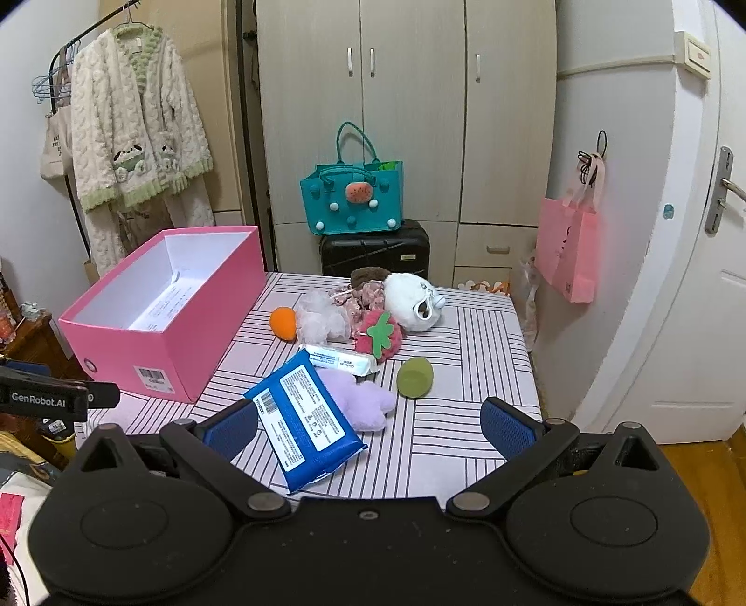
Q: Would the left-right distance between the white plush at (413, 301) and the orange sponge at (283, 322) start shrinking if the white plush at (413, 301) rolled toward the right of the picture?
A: no
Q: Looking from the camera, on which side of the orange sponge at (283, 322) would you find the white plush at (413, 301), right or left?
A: right
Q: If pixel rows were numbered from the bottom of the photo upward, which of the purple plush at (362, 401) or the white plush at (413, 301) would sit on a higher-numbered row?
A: the white plush
